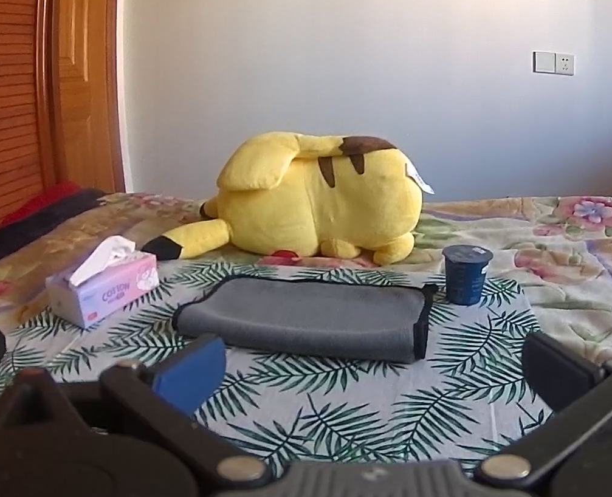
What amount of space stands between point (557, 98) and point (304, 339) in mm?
1551

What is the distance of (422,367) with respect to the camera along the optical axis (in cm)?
44.3

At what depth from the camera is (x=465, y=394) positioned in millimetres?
396

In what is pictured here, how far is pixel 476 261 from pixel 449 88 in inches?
50.10

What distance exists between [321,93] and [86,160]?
3.505 ft

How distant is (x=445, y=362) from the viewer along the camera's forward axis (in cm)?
44.9

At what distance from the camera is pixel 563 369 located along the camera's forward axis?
9.5 cm

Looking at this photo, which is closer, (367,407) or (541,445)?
(541,445)

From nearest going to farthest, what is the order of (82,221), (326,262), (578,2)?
1. (326,262)
2. (82,221)
3. (578,2)

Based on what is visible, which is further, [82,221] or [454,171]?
[454,171]

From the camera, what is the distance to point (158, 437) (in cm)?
6.9

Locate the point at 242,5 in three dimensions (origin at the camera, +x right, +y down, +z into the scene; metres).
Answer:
(-0.302, -1.015, 1.697)

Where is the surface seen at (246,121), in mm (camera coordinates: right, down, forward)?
(-264, -535, 1867)

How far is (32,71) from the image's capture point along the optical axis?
90.1 cm

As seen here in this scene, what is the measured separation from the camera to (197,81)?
6.104 feet

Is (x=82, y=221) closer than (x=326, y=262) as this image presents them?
No

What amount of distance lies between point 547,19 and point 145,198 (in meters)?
1.560

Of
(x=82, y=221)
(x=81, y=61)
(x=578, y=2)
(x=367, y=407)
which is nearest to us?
(x=367, y=407)

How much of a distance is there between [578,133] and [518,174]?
30.6 centimetres

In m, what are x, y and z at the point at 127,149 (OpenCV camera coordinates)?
(-0.888, -0.472, 2.060)

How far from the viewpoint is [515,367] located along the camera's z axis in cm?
42.5

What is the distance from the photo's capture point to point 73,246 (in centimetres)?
81.5

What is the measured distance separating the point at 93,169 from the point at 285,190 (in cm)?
143.2
